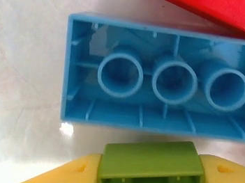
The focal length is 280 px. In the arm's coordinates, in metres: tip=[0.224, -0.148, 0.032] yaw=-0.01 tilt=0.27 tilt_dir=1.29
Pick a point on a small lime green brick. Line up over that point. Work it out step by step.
Small lime green brick: at (150, 179)
Going straight down, the gripper lands at: (151, 171)
Gap right in the image ≈ -0.001 m
Gap up in the image ≈ 0.003 m
Image right, in the arm's axes = (cos(yaw), sin(yaw)) = (cos(-0.01), sin(-0.01)) = (1.000, -0.010)
Image up, in the arm's axes = (-sin(yaw), cos(yaw)) = (0.010, 1.000)
Move = gap right × image right + gap up × image up = -0.001 × (1.000, -0.010) + 0.003 × (0.010, 1.000) = (-0.001, 0.003) m
New position = tip + move = (0.224, -0.148) + (-0.001, 0.003) = (0.223, -0.145) m
Distance to move = √((-0.001)² + 0.003²) = 0.003 m
Lined up already (within 0.02 m)? 0.003 < 0.02, so yes
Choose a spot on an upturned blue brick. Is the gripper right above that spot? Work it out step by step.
Upturned blue brick: at (174, 81)
Going straight down, the gripper lands at: (151, 171)
Gap right in the image ≈ 0.008 m
Gap up in the image ≈ 0.030 m
Image right, in the arm's axes = (cos(yaw), sin(yaw)) = (cos(-0.01), sin(-0.01)) = (1.000, -0.010)
Image up, in the arm's axes = (-sin(yaw), cos(yaw)) = (0.010, 1.000)
Move = gap right × image right + gap up × image up = 0.008 × (1.000, -0.010) + 0.030 × (0.010, 1.000) = (0.008, 0.030) m
New position = tip + move = (0.224, -0.148) + (0.008, 0.030) = (0.232, -0.118) m
Distance to move = √(0.008² + 0.030²) = 0.031 m
Lined up (within 0.02 m)? 0.031 ≥ 0.02, so no
